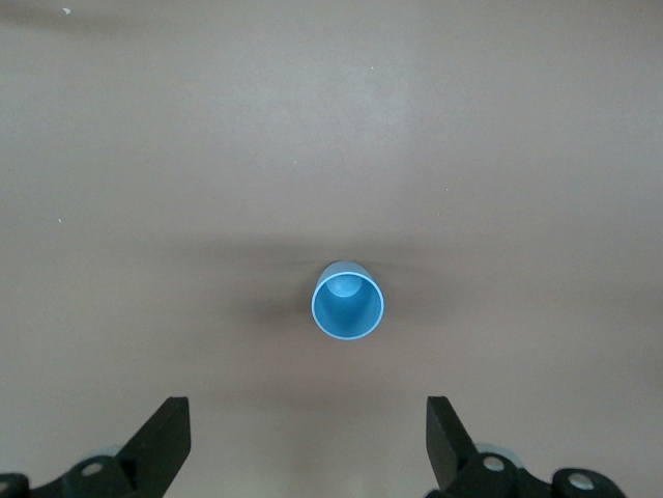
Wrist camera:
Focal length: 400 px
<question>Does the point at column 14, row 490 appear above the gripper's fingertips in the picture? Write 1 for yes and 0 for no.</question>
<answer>0</answer>
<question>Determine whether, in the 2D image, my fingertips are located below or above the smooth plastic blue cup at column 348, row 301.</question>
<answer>below</answer>
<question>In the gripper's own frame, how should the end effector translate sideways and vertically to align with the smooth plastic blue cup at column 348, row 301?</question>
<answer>right 0.028 meters, down 0.034 meters</answer>
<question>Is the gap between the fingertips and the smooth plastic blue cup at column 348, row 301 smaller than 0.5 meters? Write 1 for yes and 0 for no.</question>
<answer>1</answer>
